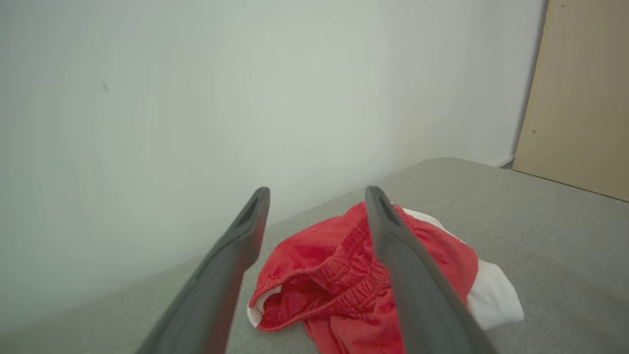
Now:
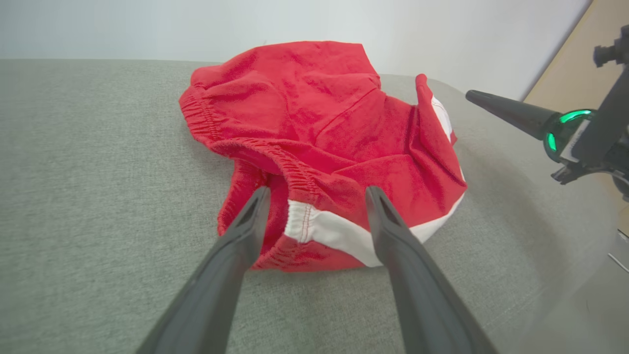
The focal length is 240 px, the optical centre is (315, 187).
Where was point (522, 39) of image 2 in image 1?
[501, 80]
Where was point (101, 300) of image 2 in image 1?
out of view
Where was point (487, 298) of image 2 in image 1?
out of view
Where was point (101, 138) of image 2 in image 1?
out of view
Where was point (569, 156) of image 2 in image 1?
out of view
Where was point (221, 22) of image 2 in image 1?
[216, 186]
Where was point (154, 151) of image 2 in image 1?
out of view
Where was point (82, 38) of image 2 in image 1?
[76, 253]
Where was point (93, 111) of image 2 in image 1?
out of view
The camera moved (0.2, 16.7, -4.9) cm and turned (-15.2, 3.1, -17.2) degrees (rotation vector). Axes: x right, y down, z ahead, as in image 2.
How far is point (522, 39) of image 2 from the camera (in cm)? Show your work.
In image 1: (501, 80)
Lens distortion: too large to triangulate
Estimated depth ≈ 91.2 cm
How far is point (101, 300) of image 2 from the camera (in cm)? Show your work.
In image 1: out of view, so can't triangulate
Estimated depth ≈ 12.4 cm
